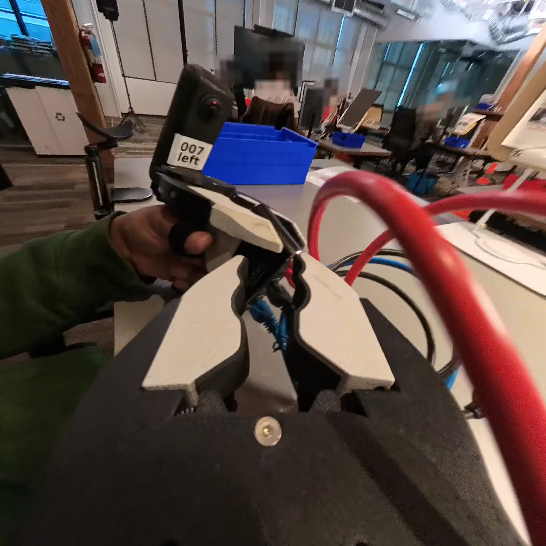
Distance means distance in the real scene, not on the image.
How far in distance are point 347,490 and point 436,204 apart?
12.6 cm

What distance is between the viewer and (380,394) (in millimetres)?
61

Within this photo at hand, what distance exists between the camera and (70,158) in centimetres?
302.7

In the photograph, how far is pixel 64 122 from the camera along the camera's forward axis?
2.77 m

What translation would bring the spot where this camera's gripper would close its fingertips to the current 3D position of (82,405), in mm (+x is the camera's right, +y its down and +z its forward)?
(-48, 43, -86)

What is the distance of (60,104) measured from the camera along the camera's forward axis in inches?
105.14

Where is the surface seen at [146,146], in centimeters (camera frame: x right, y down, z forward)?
(-212.1, -213.5, 385.2)

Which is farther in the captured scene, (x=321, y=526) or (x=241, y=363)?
(x=241, y=363)

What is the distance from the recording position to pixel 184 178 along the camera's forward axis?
7.55 inches

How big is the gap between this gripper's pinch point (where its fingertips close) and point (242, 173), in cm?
47.0

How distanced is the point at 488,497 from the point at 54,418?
33.1cm

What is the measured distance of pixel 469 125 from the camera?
11.510 feet

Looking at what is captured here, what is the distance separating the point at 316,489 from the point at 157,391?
4.4 cm

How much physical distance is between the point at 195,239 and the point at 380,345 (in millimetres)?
141

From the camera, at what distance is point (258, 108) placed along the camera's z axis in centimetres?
181.0

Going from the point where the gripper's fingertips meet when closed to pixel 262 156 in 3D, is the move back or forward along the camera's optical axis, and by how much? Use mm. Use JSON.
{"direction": "forward", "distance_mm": 389}

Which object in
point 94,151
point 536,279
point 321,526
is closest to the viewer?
point 321,526

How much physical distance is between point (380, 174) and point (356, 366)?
15.708 ft

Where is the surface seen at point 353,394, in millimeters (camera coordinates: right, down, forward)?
(22, 33, 62)

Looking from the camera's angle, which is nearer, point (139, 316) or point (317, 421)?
point (317, 421)

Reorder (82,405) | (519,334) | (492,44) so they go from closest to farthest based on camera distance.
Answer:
(82,405), (519,334), (492,44)

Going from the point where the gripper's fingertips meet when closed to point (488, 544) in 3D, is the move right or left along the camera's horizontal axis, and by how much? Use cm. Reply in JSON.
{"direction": "right", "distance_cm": 3.6}

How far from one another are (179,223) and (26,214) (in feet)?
8.56

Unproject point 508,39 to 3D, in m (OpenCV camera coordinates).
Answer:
(4.846, -4.805, 4.723)

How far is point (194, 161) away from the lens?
23.4 cm

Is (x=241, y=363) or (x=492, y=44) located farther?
(x=492, y=44)

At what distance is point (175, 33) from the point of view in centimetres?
494.7
